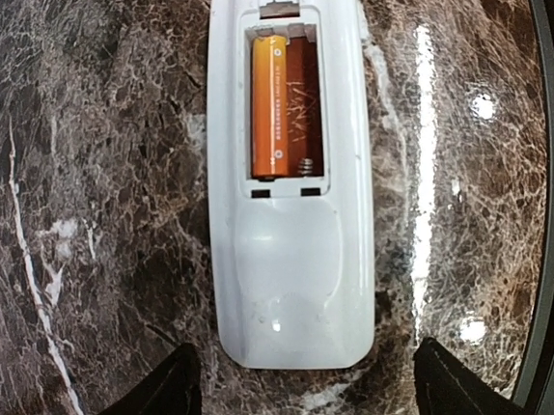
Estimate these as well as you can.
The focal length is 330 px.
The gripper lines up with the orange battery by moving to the left.
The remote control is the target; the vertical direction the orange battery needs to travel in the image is down.
